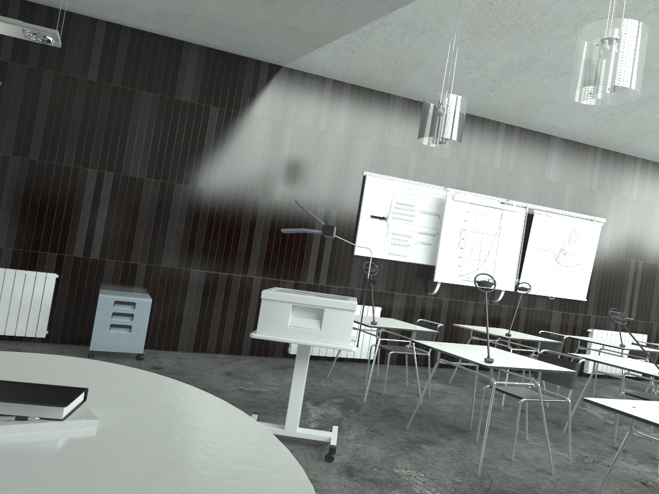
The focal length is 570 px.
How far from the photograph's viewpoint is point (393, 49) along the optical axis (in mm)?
6107

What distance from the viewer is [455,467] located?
3495 millimetres

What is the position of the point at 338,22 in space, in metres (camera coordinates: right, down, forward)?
(0.07, -1.69, 4.29)

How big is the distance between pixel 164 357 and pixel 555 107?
5.47 m

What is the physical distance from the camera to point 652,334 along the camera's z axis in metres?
8.52

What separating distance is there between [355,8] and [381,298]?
3759mm

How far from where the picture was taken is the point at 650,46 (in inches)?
235

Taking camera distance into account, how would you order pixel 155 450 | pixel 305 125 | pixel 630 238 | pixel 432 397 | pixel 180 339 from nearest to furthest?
pixel 155 450 → pixel 432 397 → pixel 180 339 → pixel 305 125 → pixel 630 238

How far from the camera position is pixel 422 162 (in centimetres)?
705

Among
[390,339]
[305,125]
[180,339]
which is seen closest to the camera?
[390,339]

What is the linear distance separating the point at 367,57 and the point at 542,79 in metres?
2.07

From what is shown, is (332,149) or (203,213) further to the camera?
(332,149)

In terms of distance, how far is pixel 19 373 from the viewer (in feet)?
4.83

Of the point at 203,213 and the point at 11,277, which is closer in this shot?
the point at 11,277

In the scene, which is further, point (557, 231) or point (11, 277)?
point (557, 231)

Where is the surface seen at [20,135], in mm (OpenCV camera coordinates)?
(-2960, -1069, 5463)

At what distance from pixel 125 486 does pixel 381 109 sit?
251 inches

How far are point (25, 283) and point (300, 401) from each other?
3378 millimetres

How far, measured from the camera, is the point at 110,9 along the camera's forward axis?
527 centimetres

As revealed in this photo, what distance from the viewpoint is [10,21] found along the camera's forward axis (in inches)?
114

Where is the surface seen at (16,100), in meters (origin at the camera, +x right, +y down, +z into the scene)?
(-2.99, -1.41, 5.46)

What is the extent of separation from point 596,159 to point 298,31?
17.1 feet

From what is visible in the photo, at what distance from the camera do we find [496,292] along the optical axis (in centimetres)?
748
